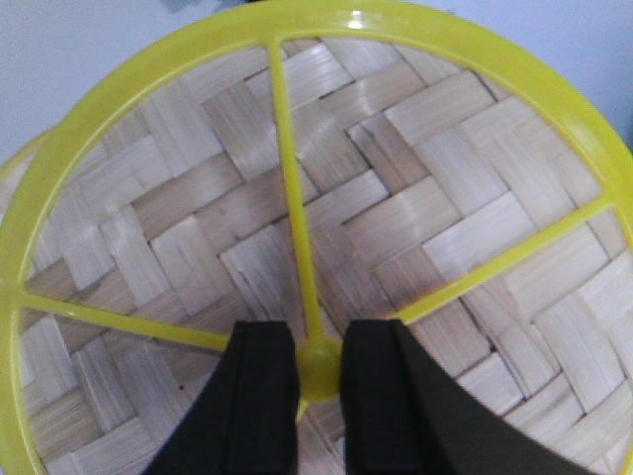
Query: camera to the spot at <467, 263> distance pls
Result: 14.1cm.
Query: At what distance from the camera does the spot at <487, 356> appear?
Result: 13.5cm.
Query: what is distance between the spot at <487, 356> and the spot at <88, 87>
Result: That's roughly 44.8cm.
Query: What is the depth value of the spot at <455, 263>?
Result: Its depth is about 14.0cm.
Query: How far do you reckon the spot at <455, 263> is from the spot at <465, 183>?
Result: Close to 2.6cm.
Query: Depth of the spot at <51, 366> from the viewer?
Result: I'd say 13.6cm.
